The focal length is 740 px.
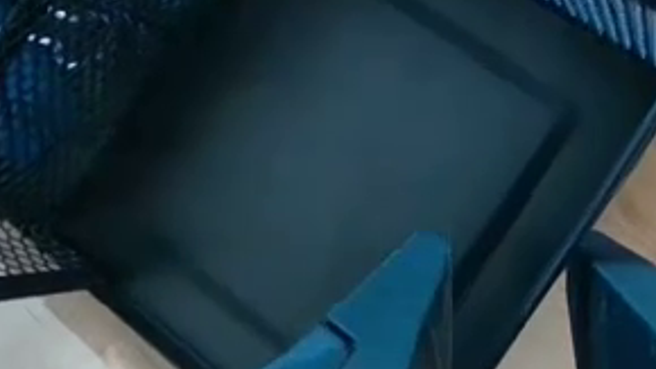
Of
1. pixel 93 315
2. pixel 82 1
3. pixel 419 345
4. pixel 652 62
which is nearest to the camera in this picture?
pixel 419 345

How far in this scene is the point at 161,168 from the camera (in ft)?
0.55

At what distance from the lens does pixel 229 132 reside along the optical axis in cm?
16.3

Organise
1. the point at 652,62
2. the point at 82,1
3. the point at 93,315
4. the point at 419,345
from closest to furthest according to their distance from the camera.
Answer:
the point at 419,345
the point at 652,62
the point at 82,1
the point at 93,315

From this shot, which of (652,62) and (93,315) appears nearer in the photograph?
(652,62)

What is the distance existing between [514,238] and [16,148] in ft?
0.33

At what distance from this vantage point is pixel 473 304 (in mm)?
144

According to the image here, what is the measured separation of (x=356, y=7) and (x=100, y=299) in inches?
3.33

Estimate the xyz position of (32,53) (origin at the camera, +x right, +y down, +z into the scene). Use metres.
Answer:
(-0.056, -0.026, 0.151)

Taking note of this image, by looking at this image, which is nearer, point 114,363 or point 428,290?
point 428,290

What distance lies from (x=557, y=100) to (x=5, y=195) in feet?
0.37

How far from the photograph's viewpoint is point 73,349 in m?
0.18

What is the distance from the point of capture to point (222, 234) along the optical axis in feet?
0.54

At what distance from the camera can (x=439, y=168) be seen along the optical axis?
0.15 m

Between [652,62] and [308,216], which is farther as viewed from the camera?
[308,216]

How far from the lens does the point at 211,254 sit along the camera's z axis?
164 millimetres

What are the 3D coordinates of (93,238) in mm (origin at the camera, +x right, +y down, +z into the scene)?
(-51, 12, 174)

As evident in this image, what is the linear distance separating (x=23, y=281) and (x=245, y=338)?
4.5 centimetres

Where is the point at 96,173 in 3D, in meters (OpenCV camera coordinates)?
(-0.050, -0.003, 0.174)

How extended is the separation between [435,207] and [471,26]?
1.46 inches

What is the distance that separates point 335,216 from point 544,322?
4.7 cm

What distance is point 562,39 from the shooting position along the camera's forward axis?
0.14 meters

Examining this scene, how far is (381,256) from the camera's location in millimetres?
152
